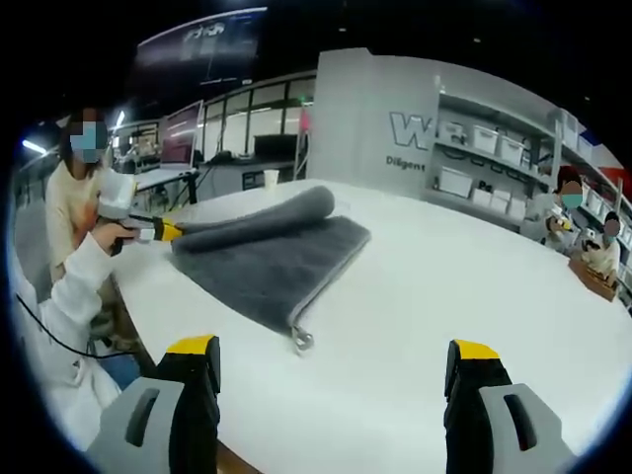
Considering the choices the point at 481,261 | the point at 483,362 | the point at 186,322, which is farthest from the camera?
the point at 481,261

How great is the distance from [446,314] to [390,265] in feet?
0.502

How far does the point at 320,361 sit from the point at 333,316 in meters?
0.073

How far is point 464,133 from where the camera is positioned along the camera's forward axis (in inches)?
63.42

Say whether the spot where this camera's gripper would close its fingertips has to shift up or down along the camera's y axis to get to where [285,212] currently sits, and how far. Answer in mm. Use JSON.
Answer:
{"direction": "up", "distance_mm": 125}

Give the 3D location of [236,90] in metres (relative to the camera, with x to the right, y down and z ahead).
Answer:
(-2.041, -3.467, 3.370)

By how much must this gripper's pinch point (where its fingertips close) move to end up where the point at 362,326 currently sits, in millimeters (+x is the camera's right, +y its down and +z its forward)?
(32, 46, 120)

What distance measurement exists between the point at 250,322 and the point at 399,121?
2.843 metres

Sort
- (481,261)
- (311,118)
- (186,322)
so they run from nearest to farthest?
(186,322), (481,261), (311,118)

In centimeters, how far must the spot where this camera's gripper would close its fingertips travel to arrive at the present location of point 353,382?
9.4

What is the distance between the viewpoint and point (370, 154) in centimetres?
259.3

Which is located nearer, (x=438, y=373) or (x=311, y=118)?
(x=438, y=373)

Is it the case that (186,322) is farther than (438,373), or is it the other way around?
(186,322)

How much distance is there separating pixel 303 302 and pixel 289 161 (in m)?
2.755

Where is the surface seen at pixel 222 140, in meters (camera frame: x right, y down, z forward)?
(-2.552, -2.547, 4.140)

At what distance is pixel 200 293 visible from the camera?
10.25 inches

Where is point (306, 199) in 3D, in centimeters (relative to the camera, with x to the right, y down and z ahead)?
(-4.8, -10.2, 45.8)

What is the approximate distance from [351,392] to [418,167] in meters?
2.753

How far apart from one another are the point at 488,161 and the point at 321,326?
2.860 metres

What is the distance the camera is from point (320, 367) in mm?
189

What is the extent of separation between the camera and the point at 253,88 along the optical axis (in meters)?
3.288

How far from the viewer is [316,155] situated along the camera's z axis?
9.086ft

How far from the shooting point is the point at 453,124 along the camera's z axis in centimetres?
163.3

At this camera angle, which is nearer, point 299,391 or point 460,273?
point 299,391

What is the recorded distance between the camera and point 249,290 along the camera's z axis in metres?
0.265

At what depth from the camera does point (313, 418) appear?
0.446 ft

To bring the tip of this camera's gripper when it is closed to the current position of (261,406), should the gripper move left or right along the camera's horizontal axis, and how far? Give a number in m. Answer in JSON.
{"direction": "left", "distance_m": 0.071}
